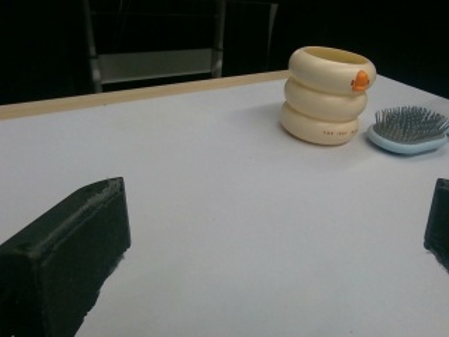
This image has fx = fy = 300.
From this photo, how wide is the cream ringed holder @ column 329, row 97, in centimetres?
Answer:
about 9.5 centimetres
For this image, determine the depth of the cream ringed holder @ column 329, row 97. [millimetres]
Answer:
about 338 millimetres
